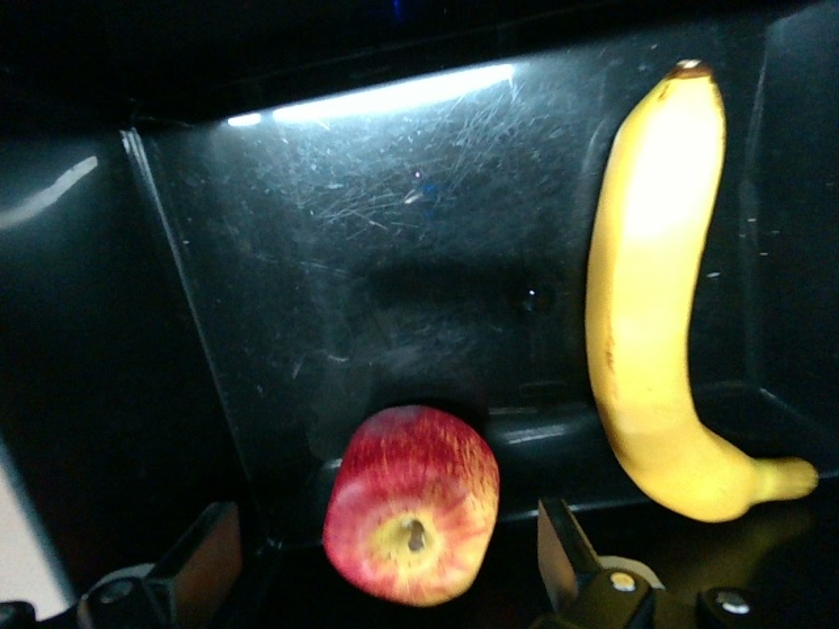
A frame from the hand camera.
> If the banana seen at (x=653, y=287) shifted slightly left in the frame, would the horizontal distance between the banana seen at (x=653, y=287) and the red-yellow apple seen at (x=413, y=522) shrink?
yes
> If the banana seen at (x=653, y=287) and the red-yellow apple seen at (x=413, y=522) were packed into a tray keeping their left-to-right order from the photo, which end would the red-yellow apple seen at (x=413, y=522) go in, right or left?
left
